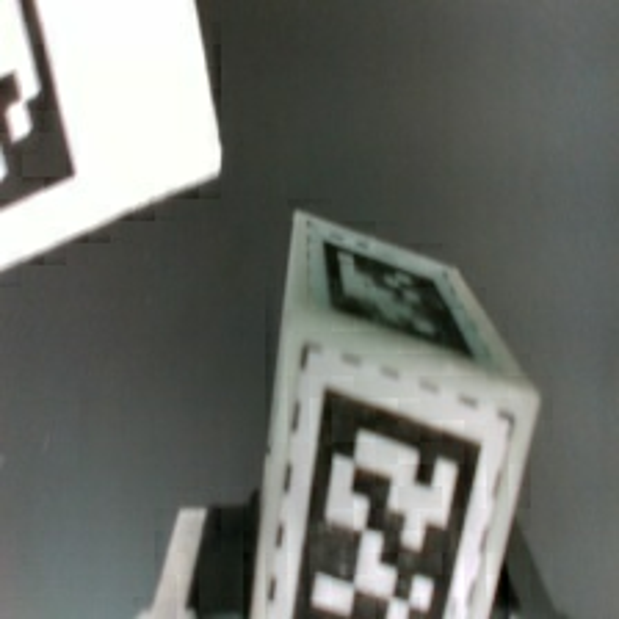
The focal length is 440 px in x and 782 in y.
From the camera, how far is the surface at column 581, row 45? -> That's 14.0 cm.
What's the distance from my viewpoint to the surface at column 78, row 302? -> Around 15.5 cm.
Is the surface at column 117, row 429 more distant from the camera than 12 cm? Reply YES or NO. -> YES
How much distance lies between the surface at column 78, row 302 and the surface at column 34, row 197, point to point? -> 2.4 cm
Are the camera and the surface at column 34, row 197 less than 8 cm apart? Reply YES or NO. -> NO
